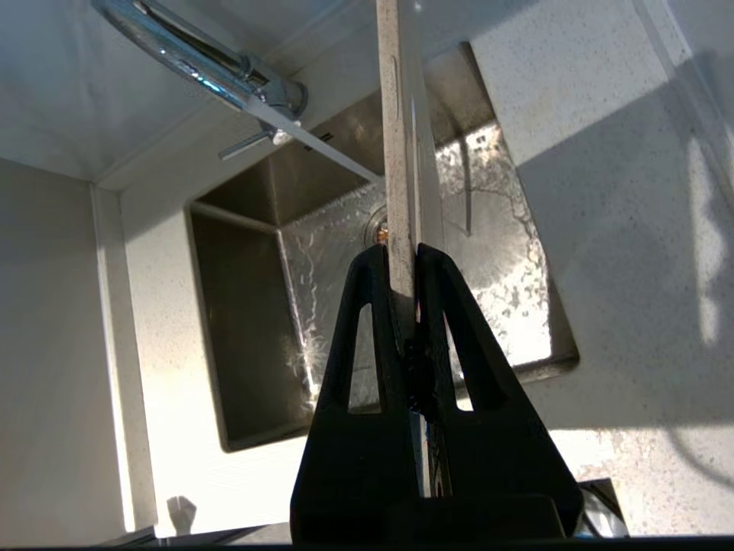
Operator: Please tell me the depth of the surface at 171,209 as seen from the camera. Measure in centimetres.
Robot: 90.9
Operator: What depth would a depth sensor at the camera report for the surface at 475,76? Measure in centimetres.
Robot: 64.6
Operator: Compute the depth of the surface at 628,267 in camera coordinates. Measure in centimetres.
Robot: 50.2
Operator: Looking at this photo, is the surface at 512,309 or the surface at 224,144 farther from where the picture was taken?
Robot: surface at 224,144
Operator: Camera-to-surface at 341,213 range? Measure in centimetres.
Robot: 97.0
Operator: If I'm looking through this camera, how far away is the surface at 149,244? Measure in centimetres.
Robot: 93.4
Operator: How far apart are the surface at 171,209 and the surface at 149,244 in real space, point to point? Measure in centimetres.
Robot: 8.7
